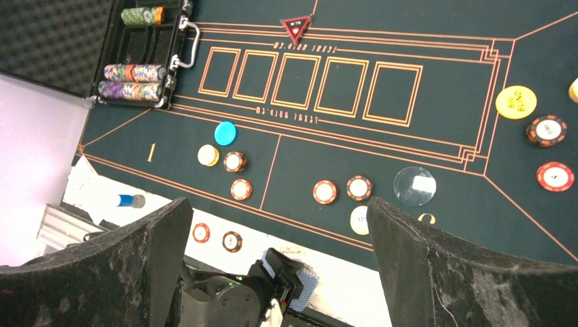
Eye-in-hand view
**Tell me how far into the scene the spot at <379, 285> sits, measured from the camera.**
47.5 centimeters

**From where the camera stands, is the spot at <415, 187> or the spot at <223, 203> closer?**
the spot at <415, 187>

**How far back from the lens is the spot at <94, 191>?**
72.6 centimeters

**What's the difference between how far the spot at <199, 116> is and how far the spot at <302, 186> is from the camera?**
10.5 centimeters

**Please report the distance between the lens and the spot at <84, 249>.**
8.3 centimeters

